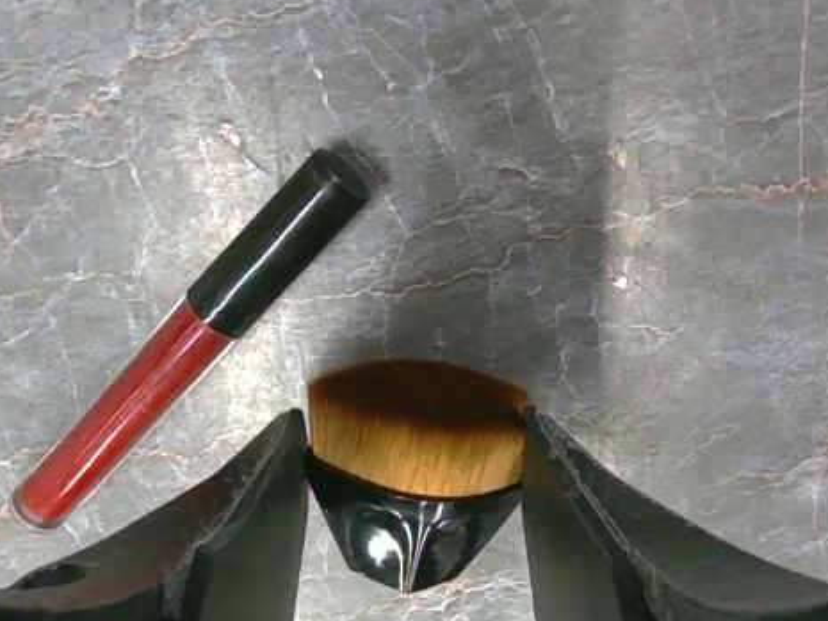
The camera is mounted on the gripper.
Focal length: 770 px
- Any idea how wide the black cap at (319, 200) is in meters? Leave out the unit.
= 0.013
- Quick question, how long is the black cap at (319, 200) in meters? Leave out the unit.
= 0.040
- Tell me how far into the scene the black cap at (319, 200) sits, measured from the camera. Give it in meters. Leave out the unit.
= 0.138
